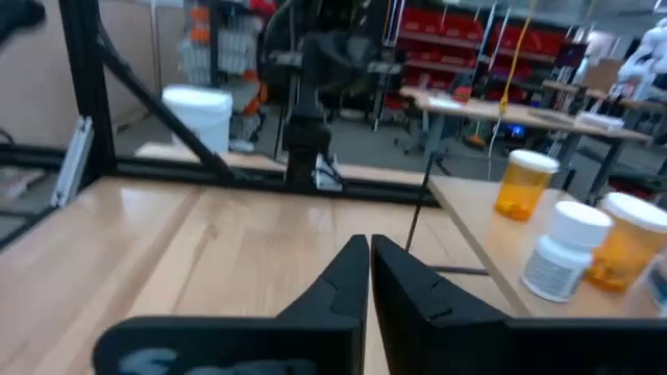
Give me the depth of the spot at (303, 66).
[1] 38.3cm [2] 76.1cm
1
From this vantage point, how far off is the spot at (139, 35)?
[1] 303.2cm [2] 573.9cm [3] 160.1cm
1
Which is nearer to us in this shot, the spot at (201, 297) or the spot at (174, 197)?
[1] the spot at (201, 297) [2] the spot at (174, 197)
1
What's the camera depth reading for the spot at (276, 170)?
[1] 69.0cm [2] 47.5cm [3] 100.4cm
1
